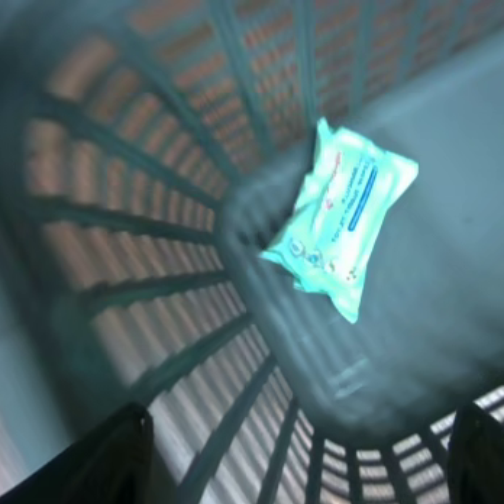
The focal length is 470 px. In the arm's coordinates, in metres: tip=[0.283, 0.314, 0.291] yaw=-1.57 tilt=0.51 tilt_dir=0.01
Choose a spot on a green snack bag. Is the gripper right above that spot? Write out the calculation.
Green snack bag: pixel (361, 175)
Spot straight below the gripper: (293, 324)
Error right in the image ≈ 0.046 m
Error up in the image ≈ 0.107 m
Image right, in the arm's axes = (cos(yaw), sin(yaw)) = (cos(-1.57), sin(-1.57)) = (0.001, -1.000)
Image up, in the arm's axes = (-sin(yaw), cos(yaw)) = (1.000, 0.001)
Move = error right × image right + error up × image up = 0.046 × (0.001, -1.000) + 0.107 × (1.000, 0.001) = (0.107, -0.046) m
New position = tip + move = (0.283, 0.314) + (0.107, -0.046) = (0.390, 0.268) m
Distance to move = √(0.107² + (-0.046)²) = 0.116 m
Lined up (within 0.02 m)? 0.116 ≥ 0.02, so no
